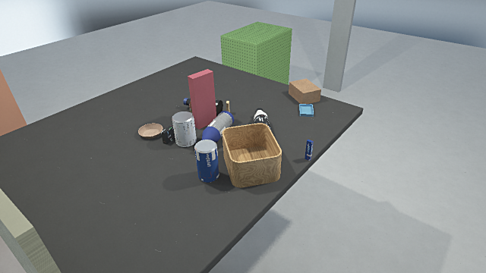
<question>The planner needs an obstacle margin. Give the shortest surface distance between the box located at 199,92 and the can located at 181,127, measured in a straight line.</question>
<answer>5.1 cm</answer>
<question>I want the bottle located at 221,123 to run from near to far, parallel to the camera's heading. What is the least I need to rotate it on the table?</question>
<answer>24 deg</answer>
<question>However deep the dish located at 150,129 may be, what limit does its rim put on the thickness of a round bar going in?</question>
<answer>8.7 cm</answer>
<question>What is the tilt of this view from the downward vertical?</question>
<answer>55 deg</answer>
